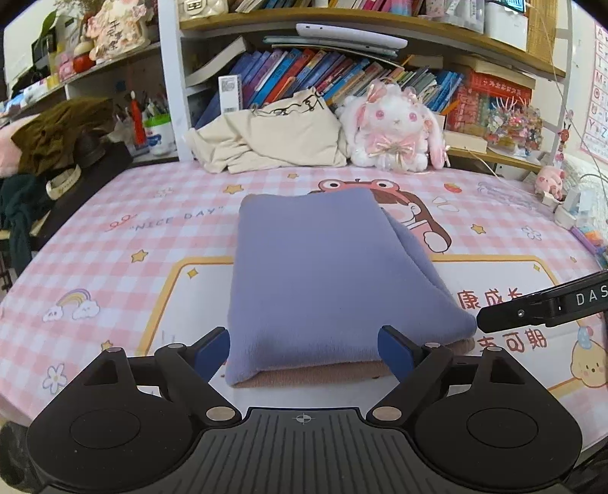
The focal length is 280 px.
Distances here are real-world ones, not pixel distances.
Please compute the straight-line distance between the spot at (x=110, y=429) and the spot at (x=307, y=76).
Answer: roughly 0.664 m
0.3 m — is the spot at (x=209, y=160) closer than that to the camera?
Answer: no
Checking: how far is the spot at (x=486, y=194) from my camera right now?
Answer: roughly 0.462 m
Seen from the camera, which is farther off, the spot at (x=110, y=429) or the spot at (x=307, y=76)?
Answer: the spot at (x=307, y=76)
